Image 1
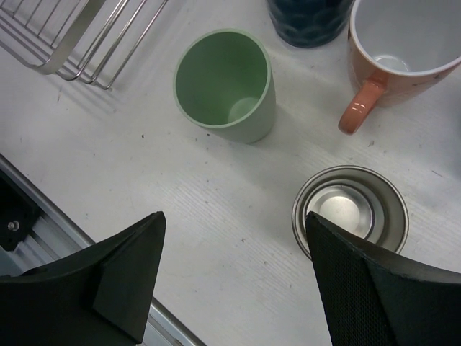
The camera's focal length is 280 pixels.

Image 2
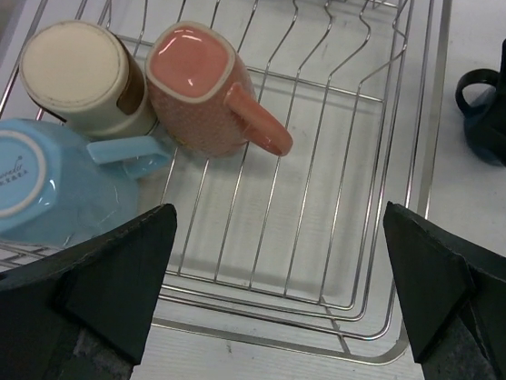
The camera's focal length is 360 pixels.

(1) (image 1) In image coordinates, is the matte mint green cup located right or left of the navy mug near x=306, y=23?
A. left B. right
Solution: A
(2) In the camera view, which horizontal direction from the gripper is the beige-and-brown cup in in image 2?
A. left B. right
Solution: A
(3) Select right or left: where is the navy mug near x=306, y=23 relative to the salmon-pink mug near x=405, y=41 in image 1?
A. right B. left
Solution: B
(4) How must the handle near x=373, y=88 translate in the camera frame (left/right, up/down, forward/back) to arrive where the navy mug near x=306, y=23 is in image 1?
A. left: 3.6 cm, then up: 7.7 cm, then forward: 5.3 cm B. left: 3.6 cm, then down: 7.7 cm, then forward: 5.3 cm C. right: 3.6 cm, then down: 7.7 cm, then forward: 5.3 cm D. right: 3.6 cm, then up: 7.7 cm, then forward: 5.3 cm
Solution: A
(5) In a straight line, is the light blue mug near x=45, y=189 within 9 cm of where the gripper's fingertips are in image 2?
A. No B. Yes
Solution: A
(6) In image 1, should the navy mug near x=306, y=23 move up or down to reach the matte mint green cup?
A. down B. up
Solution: A
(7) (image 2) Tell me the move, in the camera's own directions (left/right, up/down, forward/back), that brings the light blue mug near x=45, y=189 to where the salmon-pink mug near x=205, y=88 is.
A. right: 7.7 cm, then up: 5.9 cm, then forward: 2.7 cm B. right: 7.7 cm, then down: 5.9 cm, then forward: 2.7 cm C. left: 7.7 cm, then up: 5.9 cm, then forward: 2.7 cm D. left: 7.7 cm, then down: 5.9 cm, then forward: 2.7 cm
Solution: A
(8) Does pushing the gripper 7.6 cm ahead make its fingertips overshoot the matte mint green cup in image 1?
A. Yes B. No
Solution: B
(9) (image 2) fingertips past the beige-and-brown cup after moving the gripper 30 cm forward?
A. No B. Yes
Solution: B
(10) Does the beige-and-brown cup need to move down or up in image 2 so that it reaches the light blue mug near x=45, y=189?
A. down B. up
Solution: A
